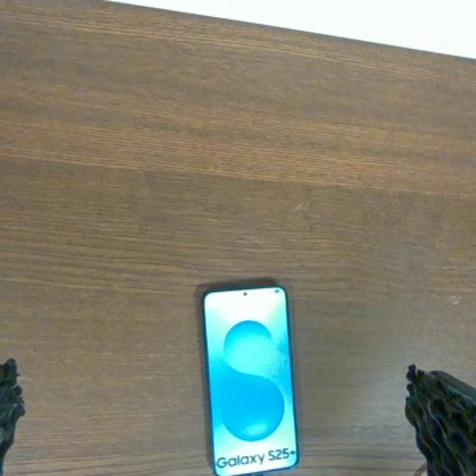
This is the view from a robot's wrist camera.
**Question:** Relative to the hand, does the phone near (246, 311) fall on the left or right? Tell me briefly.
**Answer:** Hmm, right.

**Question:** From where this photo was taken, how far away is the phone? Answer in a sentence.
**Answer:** The depth is 0.370 metres.

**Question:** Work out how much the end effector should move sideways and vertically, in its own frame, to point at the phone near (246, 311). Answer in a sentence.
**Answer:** The gripper should go 0.020 metres right and 0.146 metres down.

